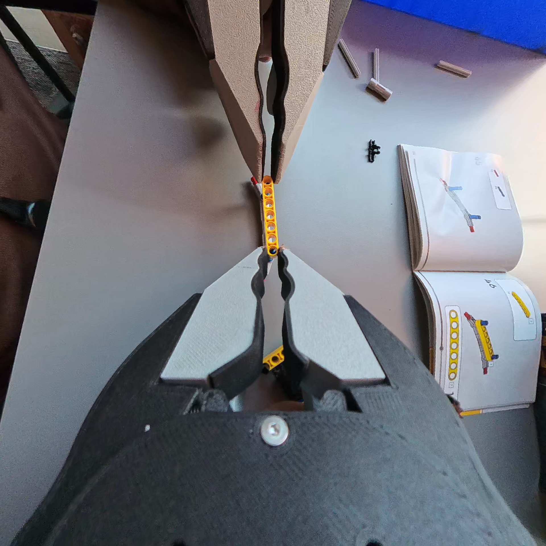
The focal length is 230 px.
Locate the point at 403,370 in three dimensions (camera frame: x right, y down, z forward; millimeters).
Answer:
(38, 28, 67)

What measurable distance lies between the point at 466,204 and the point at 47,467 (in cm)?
35.5

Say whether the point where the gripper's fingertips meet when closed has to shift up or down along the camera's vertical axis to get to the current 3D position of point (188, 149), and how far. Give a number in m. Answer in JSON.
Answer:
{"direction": "up", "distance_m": 0.082}

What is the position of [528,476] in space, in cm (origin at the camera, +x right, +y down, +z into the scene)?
(21.0, 16.8, 18.9)

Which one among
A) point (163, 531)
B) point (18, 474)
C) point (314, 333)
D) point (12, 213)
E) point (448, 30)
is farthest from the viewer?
point (448, 30)

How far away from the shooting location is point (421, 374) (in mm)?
65

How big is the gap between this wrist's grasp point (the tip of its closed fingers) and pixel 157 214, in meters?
0.09

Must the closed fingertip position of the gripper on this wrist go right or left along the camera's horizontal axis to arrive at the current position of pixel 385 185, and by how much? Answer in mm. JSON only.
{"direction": "right", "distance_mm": 102}

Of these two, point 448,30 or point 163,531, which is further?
point 448,30

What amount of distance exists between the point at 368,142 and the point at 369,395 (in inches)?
8.83

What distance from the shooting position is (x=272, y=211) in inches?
6.00

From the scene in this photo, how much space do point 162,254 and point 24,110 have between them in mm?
193

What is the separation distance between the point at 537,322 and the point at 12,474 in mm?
380

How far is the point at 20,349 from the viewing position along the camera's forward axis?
0.457 ft

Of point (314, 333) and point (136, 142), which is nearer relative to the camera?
point (314, 333)

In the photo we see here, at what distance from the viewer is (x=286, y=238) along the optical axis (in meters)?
0.18

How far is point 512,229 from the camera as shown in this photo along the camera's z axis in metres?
0.20

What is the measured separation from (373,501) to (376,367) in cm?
3.2

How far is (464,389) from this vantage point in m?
0.18

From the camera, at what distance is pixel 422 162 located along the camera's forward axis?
0.21 m

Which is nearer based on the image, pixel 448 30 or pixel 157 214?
pixel 157 214

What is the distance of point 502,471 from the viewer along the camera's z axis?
185mm

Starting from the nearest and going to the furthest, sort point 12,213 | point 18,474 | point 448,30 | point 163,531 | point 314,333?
point 163,531 → point 314,333 → point 18,474 → point 12,213 → point 448,30

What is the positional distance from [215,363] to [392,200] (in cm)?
20.8

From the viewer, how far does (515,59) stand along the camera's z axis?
266 mm

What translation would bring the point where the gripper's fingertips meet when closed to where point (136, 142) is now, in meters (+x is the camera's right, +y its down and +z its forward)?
(-0.102, -0.084, 0.019)

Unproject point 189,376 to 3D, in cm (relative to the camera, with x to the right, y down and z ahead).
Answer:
(-2.3, 2.9, 6.4)
